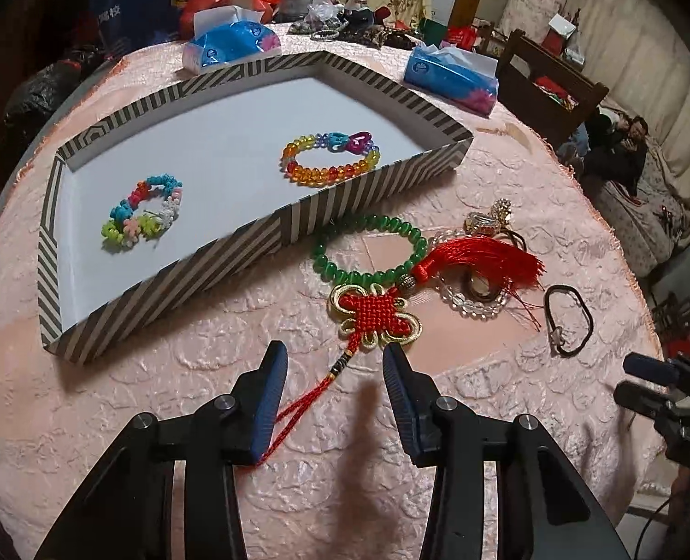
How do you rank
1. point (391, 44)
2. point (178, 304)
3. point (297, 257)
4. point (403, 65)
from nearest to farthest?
point (178, 304) < point (297, 257) < point (403, 65) < point (391, 44)

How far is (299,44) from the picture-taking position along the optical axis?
0.383m

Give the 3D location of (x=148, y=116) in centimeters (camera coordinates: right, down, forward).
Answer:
(-20.0, -17.0, 20.3)

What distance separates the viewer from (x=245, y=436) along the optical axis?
63 millimetres

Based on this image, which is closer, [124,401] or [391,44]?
[124,401]

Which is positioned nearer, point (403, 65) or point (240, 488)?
point (240, 488)

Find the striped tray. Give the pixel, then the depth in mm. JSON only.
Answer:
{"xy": [162, 300], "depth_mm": 122}

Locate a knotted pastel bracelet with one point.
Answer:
(143,212)

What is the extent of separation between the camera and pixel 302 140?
0.688 ft

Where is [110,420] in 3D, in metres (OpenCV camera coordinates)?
(-0.126, 0.076, 0.099)

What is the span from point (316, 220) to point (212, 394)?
0.109 m

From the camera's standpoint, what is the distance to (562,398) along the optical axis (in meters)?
0.142

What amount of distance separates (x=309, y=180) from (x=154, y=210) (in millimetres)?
115

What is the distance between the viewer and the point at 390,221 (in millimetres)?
185

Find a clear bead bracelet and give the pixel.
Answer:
(474,304)

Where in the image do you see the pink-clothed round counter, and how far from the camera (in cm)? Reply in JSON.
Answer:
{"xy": [199, 378], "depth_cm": 12.3}

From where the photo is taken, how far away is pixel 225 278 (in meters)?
0.148

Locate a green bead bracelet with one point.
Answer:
[368,249]

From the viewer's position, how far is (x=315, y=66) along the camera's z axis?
0.919 ft

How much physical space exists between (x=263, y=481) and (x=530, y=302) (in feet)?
0.664

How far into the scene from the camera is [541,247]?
206 millimetres

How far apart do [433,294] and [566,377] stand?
12.4cm

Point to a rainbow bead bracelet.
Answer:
(331, 154)
